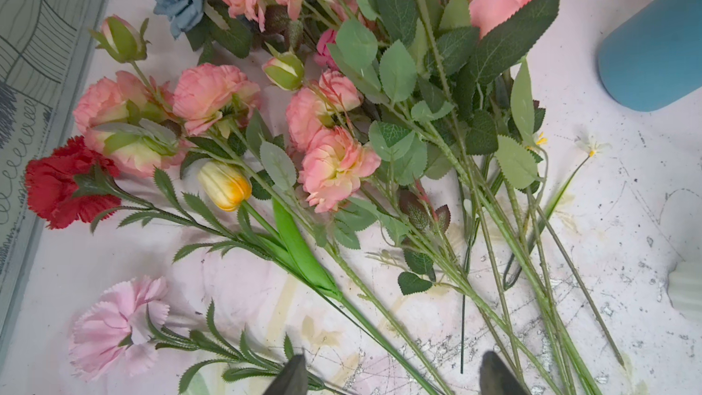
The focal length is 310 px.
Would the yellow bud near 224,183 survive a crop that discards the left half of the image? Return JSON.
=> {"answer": "no"}
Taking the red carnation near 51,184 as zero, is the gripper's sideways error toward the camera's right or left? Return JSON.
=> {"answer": "right"}
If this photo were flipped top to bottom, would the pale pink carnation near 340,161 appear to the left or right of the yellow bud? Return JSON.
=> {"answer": "right"}
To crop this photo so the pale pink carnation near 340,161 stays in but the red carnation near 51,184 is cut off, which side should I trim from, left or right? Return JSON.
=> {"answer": "left"}
